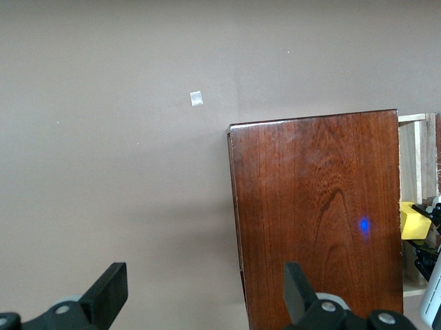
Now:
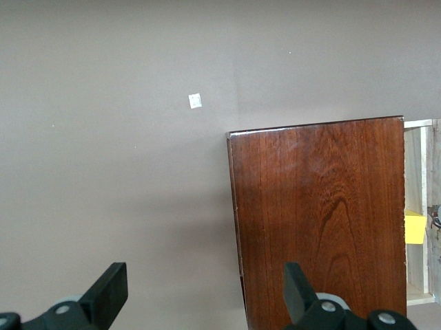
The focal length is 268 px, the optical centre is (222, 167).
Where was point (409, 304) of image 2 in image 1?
[405, 295]
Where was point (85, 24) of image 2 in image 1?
[90, 24]
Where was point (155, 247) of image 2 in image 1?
[156, 242]
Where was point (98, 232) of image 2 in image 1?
[100, 227]
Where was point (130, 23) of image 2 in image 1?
[134, 23]
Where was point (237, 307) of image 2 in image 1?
[237, 301]
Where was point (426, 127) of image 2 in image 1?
[420, 121]
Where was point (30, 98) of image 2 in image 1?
[36, 96]
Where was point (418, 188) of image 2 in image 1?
[413, 180]
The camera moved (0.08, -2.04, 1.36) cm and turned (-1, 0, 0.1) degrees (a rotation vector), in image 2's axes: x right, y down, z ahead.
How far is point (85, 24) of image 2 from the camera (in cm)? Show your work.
Match in image 1: (90, 24)
Lens distortion: small
Without the rotation = (90, 24) rotated by (1, 0, -0.1) degrees = (88, 18)
Parallax in y = 18 − 24 = -6 px, too small to triangulate
Depth ≈ 55.8 cm
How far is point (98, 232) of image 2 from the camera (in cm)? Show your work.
Match in image 1: (100, 227)
Lens distortion: small
Without the rotation = (100, 227) rotated by (1, 0, -0.1) degrees = (101, 222)
Parallax in y = 222 − 232 = -10 px
Pixels from centre = 222 − 167 = 55 px
Depth = (focal length × move down − pixels from centre × move ahead) / parallax = (268 × (-2.04) − 55 × 1.36) / (-10) = (-546.72 − 74.8) / (-10) = -621.52 / (-10) = 62.2 cm
